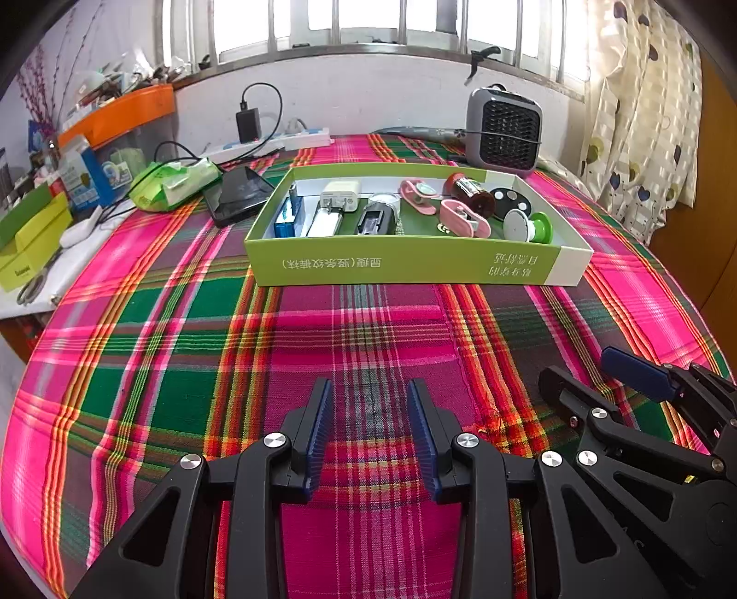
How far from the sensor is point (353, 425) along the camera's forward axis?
4.60 inches

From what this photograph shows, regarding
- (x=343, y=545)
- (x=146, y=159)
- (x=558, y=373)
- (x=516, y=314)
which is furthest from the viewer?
(x=146, y=159)

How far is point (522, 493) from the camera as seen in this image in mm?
60

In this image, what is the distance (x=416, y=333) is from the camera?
0.500ft

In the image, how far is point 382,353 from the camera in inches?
5.64

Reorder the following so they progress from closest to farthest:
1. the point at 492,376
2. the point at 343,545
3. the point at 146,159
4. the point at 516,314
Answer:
the point at 343,545 < the point at 492,376 < the point at 516,314 < the point at 146,159

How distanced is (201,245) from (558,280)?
0.974 ft

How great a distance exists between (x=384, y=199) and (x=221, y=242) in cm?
14.7

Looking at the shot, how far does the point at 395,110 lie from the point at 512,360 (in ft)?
1.937

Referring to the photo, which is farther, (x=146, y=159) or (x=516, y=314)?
(x=146, y=159)

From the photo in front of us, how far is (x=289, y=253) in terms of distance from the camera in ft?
0.517

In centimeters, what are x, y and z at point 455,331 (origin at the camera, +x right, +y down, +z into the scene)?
(4.9, 1.0, 15.3)

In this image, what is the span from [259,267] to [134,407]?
0.379 feet

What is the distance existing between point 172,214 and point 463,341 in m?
0.346

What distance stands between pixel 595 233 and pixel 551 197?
9.5cm

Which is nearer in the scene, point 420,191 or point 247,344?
point 247,344

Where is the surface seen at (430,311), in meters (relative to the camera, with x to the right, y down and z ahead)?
(0.037, -0.001, 0.163)

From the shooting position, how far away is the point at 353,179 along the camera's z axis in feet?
0.856

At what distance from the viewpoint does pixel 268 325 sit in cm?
15.6

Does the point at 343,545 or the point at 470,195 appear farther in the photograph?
the point at 470,195

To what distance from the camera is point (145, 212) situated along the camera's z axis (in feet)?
0.957

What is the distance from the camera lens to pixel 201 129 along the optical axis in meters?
0.477

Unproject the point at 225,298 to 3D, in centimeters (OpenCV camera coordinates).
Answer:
(-9.4, -1.0, 17.2)
